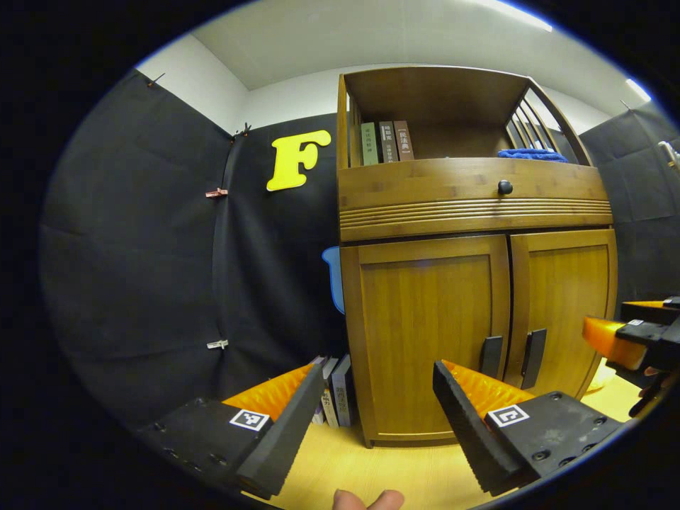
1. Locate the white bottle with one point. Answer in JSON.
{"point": null}
2. How distant is point [307, 358] from point [251, 236]? In cm, please. Roughly is fine. Answer in JSON.
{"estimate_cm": 59}
